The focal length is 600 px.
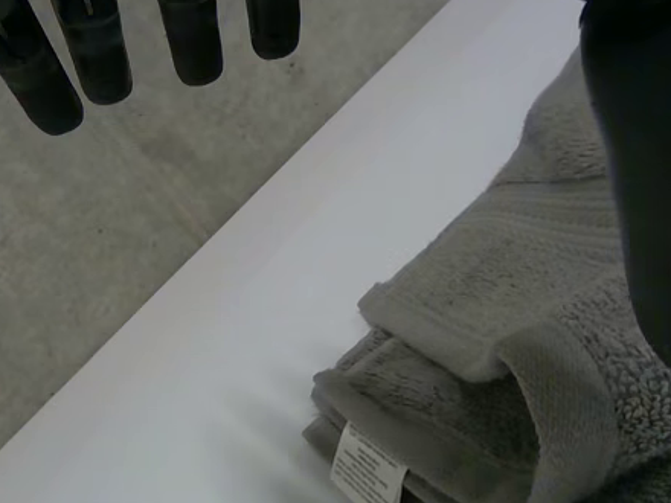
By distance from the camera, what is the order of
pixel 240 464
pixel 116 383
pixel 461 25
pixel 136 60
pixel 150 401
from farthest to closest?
pixel 461 25 > pixel 136 60 > pixel 116 383 > pixel 150 401 > pixel 240 464

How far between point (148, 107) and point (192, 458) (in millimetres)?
394

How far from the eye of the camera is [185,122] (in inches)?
24.99

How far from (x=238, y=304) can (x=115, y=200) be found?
0.211 metres

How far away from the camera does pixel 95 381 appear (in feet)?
1.765

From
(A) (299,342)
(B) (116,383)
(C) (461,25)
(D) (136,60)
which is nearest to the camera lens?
(A) (299,342)

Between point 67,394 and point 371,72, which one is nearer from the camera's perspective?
point 67,394

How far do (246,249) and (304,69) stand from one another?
0.852 ft

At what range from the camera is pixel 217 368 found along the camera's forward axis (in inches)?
16.60

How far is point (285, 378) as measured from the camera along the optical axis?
362 mm

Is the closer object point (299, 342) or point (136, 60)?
point (299, 342)

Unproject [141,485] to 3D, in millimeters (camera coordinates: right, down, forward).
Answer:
(-121, 146, 359)

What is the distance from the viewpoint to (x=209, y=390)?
402 millimetres

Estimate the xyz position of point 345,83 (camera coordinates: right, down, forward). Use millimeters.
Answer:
(11, -205, 740)

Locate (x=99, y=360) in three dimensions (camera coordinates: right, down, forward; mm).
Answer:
(-234, 108, 575)

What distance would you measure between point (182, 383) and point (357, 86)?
45.8 centimetres

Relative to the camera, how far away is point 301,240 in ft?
1.662

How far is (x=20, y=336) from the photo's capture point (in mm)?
559

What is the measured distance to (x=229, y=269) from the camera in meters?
0.554

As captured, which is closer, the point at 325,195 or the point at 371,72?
the point at 325,195

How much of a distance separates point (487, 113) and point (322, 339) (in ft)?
0.776

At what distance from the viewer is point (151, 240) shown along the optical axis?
62.4 centimetres

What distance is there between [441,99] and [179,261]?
315 mm
